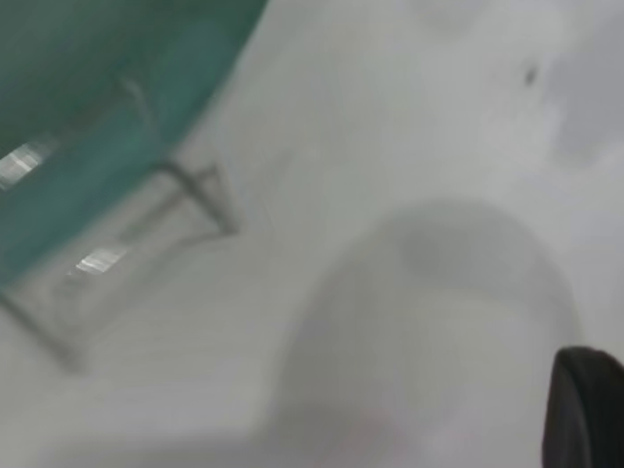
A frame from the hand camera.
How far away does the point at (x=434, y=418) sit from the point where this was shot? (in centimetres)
32.5 centimetres
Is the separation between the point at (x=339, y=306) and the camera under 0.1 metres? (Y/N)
N
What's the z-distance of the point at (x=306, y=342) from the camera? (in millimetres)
327 millimetres
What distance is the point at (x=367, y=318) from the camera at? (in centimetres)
33.2 centimetres
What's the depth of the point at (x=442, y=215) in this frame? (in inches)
13.6 inches
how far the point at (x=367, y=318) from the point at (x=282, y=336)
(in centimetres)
3.4 centimetres
